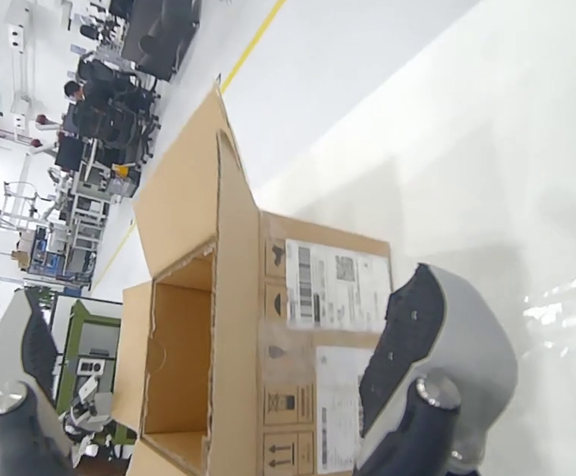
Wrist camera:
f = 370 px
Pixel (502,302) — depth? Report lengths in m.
Around 0.297 m.
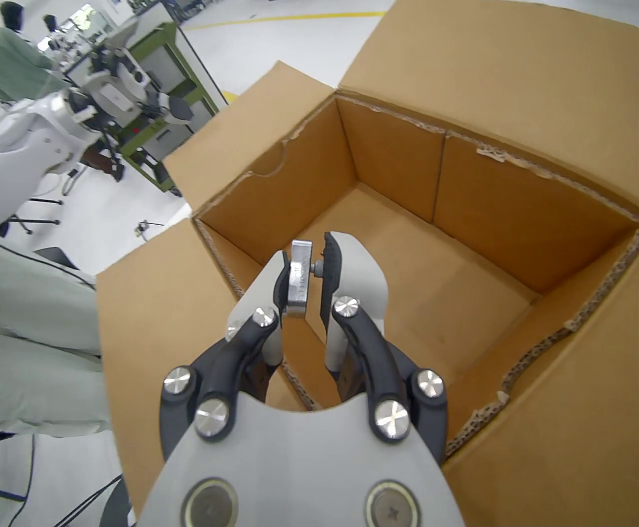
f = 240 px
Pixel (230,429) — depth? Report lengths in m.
Around 0.057 m.
